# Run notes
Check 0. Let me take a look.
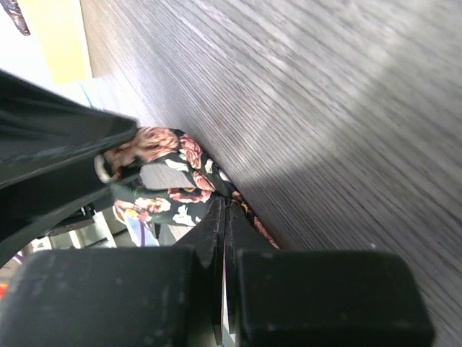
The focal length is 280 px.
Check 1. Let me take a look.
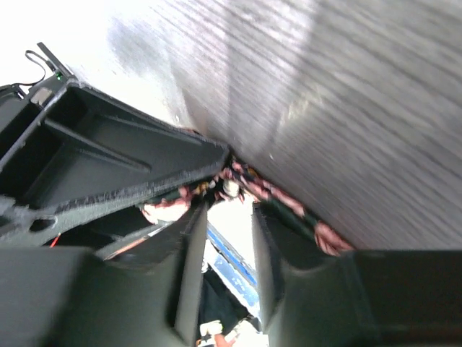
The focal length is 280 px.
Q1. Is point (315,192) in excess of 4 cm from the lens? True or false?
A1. true

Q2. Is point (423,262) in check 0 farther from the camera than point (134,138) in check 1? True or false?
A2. false

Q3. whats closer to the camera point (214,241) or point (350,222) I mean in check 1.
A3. point (350,222)

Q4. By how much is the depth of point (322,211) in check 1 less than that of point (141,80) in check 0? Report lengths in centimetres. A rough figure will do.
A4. 11 cm

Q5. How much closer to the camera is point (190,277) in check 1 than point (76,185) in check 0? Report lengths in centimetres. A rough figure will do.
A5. 8 cm

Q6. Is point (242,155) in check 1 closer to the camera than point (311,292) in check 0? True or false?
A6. false

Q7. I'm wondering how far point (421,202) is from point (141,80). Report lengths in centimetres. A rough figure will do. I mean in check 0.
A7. 21 cm

